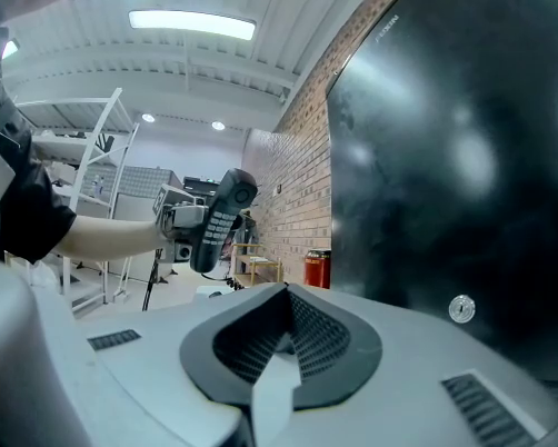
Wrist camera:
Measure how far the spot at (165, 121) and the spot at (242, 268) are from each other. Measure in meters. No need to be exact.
approximately 5.17 meters
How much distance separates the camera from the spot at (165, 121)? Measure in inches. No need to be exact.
approximately 164 inches
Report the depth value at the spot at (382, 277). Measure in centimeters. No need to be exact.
approximately 16 centimeters
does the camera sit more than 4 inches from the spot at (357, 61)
yes
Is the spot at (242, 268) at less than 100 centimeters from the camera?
no
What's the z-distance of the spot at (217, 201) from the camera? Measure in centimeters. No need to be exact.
approximately 22 centimeters
